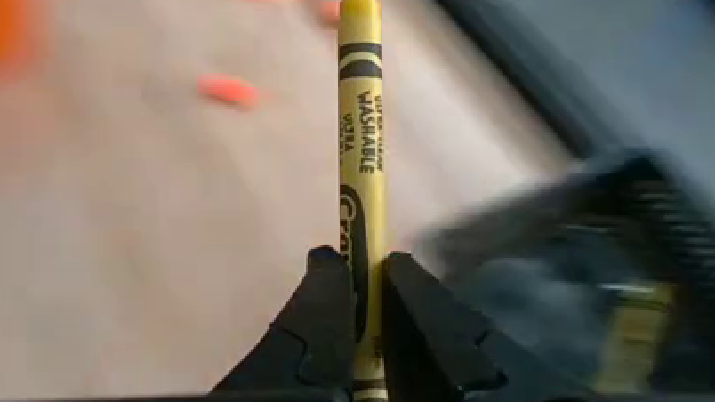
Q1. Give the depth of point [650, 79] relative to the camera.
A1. Maybe 2.035m.

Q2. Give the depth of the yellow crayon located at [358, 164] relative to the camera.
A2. Maybe 0.102m.

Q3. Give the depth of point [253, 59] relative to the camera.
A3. Maybe 0.329m.

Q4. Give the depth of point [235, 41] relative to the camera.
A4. Maybe 0.332m.

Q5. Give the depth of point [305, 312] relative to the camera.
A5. Maybe 0.079m.

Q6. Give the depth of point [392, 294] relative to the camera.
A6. Maybe 0.087m.

